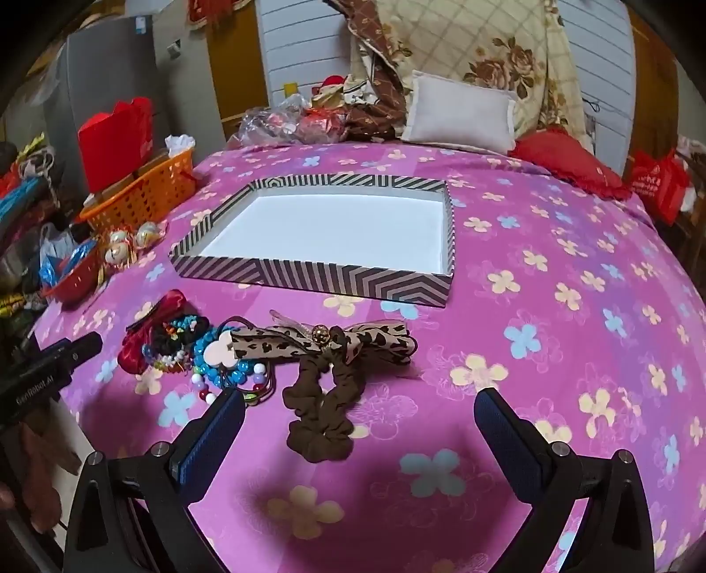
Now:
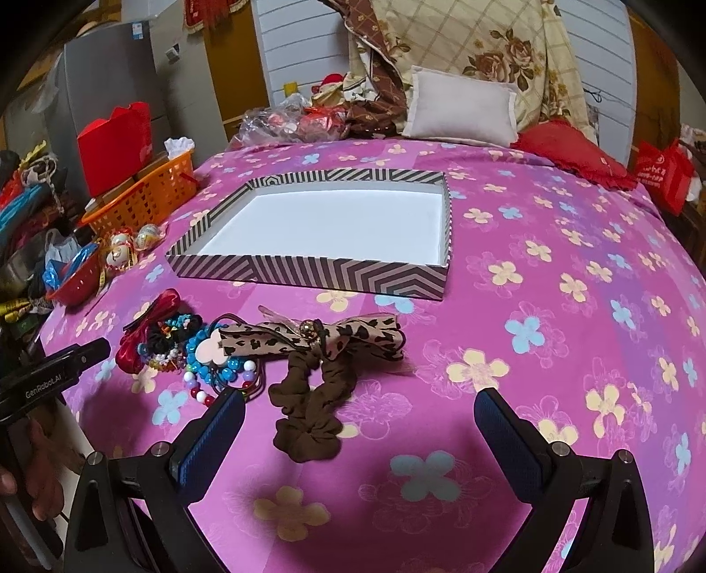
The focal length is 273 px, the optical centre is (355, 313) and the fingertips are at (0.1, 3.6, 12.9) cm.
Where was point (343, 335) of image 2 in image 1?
[361, 342]
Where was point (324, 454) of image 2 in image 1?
[338, 454]
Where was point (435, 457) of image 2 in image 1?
[441, 455]
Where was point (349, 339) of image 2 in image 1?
[363, 344]
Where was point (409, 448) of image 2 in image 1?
[417, 448]
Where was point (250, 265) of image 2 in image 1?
[257, 268]
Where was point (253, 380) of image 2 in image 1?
[263, 382]
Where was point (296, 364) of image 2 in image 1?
[308, 367]
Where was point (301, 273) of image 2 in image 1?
[308, 278]
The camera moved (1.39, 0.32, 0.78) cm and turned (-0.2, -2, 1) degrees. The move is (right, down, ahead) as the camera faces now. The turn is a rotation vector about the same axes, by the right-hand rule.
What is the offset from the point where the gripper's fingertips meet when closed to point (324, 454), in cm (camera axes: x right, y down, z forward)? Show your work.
Match in image 1: (338, 454)
Lens distortion: large, but it mostly cancels out here
Corrected for the turn = (338, 454) rotated by (0.2, 2, -1) degrees = (350, 453)
Parallax in x = 350 - 324 = 26 px
Pixels from centre = 350 - 355 = -5 px
Depth = (focal length · move right - pixels from centre · move ahead) / parallax = (273 · 1.39 - (-5) · 0.78) / 26 = (379.47 - (-3.9)) / 26 = 383.37 / 26 = 14.7 cm
Right of the camera ≈ -1.8 cm
Down from the camera ≈ 8.5 cm
From the fingertips = (right, down, depth) - fingertips = (-1.8, 8.5, 14.7) - (0.1, 3.6, 12.9) = (-1.9, 4.9, 1.8) cm
Between the fingers? no
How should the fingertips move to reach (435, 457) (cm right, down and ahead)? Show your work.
Match in image 1: (441, 455)
Lens distortion: too large to triangulate
Depth by eye ≈ 14.1 cm
Right of the camera ≈ 4.8 cm
Down from the camera ≈ 8.6 cm
From the fingertips = (right, down, depth) - fingertips = (4.8, 8.6, 14.1) - (0.1, 3.6, 12.9) = (4.7, 5.0, 1.2) cm
Between the fingers? no
